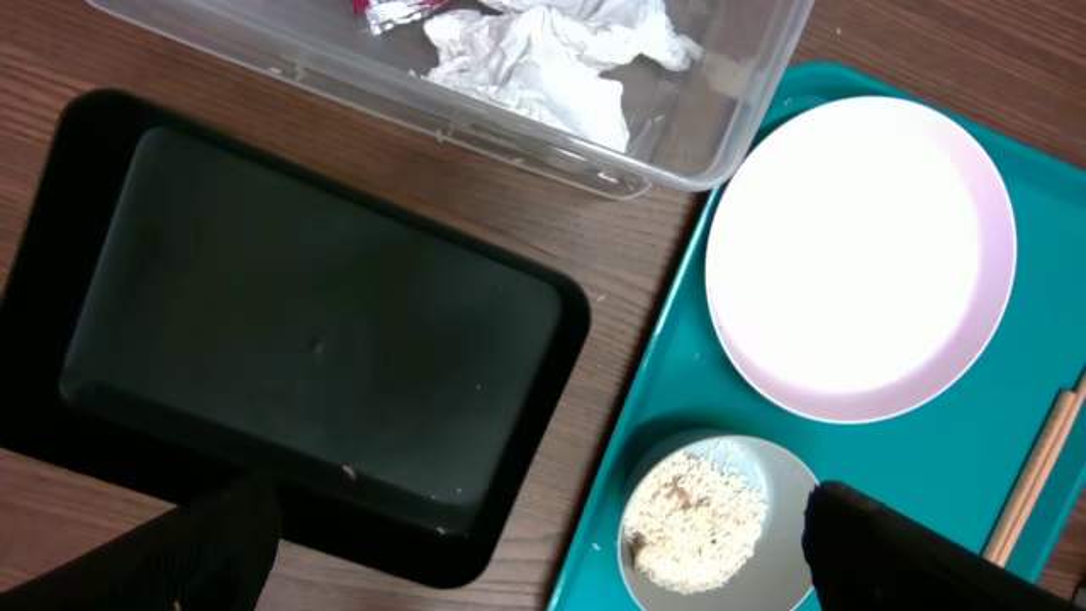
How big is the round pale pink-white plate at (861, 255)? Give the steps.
True size ≈ 18.8 cm
Opposite edges: (861, 97), (861, 421)
Apparent size = 421 - 97 = 324 px
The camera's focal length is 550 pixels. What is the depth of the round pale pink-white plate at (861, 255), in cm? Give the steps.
Distance = focal length * true size / apparent size = 550 * 18.8 / 324 = 31.9 cm
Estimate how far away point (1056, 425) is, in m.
0.36
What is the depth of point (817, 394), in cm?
33.6
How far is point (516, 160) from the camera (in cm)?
31.2
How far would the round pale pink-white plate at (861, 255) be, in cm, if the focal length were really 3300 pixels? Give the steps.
Distance = focal length * true size / apparent size = 3300 * 18.8 / 324 = 191.5 cm
